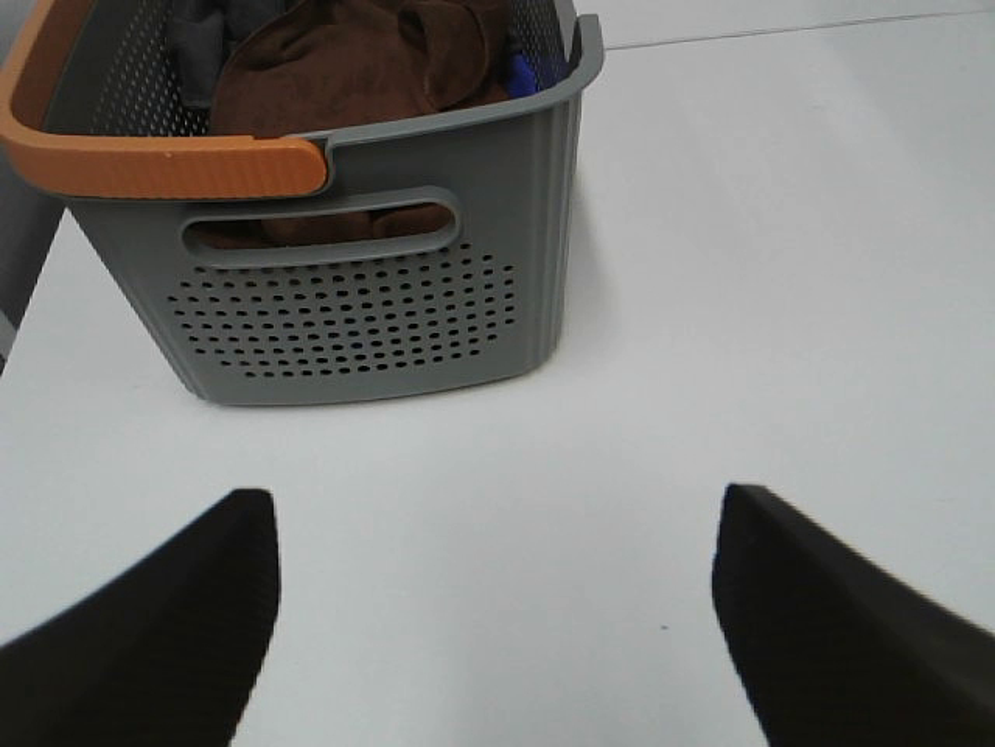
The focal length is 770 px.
x, y, z in centimetres of the orange-trimmed handle relative to the camera (x right, y down, z forward)? -> (-10.3, -6.7, 30.0)
